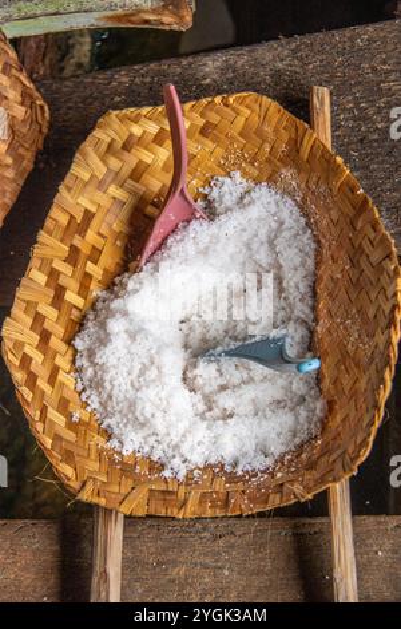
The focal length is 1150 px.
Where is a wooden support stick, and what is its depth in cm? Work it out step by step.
Pixel: (342, 487)
Opposite edges: (314, 86), (346, 600)
Apparent size = √((346 - 314)² + (600 - 86)²) = 515 px
Actual size ≈ 53.5 cm
Depth = focal length × actual size / apparent size = 1150 × 53.5 / 515 = 119.5 cm
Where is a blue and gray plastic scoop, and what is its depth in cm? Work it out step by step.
Pixel: (268, 355)
Opposite edges: (206, 352), (320, 362)
Apparent size = √((320 - 206)² + (362 - 352)²) = 114 px
Actual size ≈ 11.2 cm
Depth = focal length × actual size / apparent size = 1150 × 11.2 / 114 = 113.0 cm
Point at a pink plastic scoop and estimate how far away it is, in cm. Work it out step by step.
Pixel: (178, 184)
Opposite edges: (141, 268), (174, 87)
Apparent size = √((174 - 141)² + (268 - 87)²) = 184 px
Actual size ≈ 19.3 cm
Depth = focal length × actual size / apparent size = 1150 × 19.3 / 184 = 120.6 cm
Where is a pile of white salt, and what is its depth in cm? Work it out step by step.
Pixel: (197, 320)
Opposite edges: (157, 459), (272, 189)
Apparent size = √((272 - 157)² + (459 - 189)²) = 293 px
Actual size ≈ 30.4 cm
Depth = focal length × actual size / apparent size = 1150 × 30.4 / 293 = 119.3 cm
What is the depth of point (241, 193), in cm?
124.5
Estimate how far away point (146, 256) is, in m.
1.223
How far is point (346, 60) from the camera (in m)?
1.322
